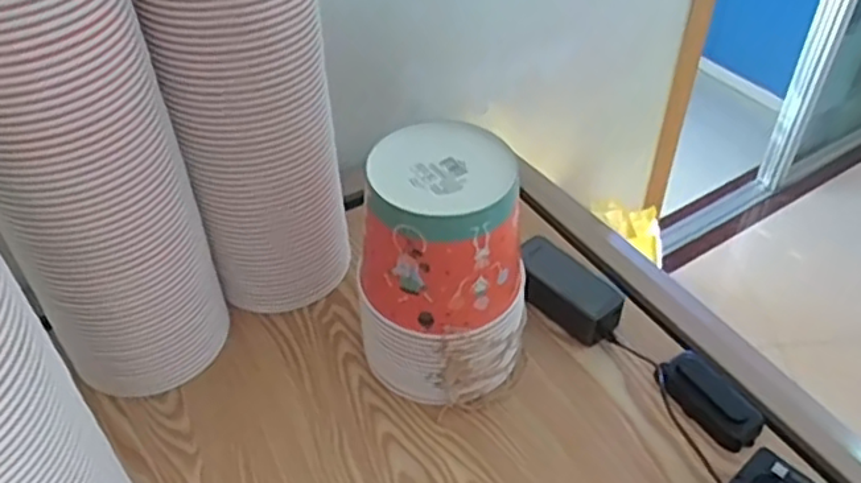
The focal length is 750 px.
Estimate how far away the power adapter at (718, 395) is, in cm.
74.3
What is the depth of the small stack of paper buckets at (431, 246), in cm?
71.6
